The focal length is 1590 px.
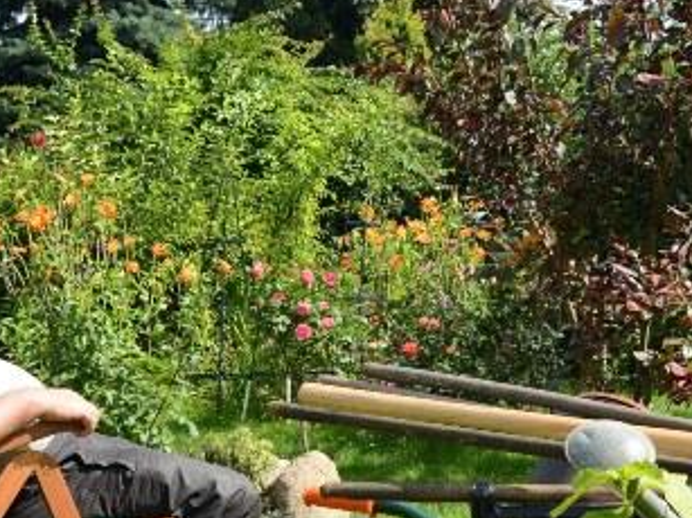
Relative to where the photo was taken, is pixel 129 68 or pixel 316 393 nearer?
pixel 316 393

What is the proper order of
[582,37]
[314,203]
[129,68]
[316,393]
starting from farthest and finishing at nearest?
[129,68], [314,203], [582,37], [316,393]

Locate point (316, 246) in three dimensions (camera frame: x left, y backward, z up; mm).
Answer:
(181, -9895, 77)

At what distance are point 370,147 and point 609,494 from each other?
29.7 ft

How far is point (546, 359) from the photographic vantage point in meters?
7.60

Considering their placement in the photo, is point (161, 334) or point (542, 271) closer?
point (542, 271)

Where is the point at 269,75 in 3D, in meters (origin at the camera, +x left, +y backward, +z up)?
(0.60, -12.49, 1.44)

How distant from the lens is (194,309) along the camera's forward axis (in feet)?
27.9

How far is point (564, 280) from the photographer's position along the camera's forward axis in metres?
5.94

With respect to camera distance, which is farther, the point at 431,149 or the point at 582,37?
the point at 431,149

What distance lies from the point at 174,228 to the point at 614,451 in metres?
6.63

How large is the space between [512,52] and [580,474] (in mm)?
3831

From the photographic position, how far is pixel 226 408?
8.64 m

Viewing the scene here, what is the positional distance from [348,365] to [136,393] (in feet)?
7.03

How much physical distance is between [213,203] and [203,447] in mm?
3466

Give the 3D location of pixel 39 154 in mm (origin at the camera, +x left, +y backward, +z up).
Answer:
(1924, -10046, 658)

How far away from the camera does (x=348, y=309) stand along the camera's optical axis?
8383 mm

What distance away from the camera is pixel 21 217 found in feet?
25.5

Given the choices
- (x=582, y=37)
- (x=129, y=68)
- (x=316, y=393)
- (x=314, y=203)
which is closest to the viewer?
(x=316, y=393)

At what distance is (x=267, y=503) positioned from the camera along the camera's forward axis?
5.51m

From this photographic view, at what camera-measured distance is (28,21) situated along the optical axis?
18639 mm

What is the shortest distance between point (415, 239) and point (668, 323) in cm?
324

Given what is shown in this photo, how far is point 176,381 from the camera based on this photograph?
25.1ft
